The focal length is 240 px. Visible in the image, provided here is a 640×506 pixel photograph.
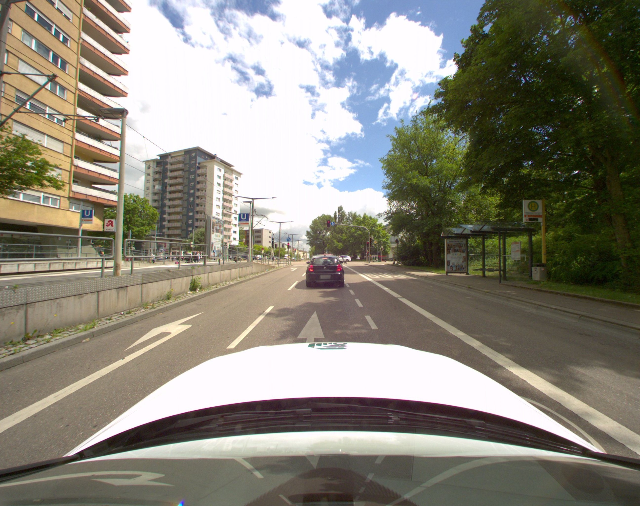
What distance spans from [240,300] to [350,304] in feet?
11.7

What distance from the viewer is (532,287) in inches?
340

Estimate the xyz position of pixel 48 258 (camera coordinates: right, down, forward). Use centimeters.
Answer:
(-497, 12, 430)

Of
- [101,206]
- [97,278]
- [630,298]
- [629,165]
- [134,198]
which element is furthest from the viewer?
[134,198]

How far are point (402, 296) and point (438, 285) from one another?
12.3ft

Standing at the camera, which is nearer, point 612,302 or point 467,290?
point 612,302

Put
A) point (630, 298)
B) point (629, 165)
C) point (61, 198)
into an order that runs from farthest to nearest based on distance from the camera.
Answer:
point (61, 198)
point (629, 165)
point (630, 298)

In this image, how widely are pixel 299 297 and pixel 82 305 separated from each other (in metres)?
5.30

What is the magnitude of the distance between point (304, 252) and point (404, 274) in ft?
188

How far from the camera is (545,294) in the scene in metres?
7.41

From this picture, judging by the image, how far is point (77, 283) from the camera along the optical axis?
185 inches

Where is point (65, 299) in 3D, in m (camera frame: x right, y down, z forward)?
(-4.84, 0.88, 4.47)

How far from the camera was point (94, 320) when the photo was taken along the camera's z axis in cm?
493

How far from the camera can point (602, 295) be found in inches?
260

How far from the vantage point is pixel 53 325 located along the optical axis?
4.26 m

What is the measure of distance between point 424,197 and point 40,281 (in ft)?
70.8

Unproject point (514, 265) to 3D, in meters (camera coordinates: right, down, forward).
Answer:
(12.82, 0.93, 16.14)

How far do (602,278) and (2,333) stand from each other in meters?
17.4

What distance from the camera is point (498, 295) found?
761 centimetres

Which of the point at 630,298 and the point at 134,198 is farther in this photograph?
the point at 134,198

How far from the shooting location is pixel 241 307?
6.71m

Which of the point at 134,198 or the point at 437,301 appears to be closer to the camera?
the point at 437,301

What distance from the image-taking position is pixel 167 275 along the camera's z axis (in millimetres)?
7316
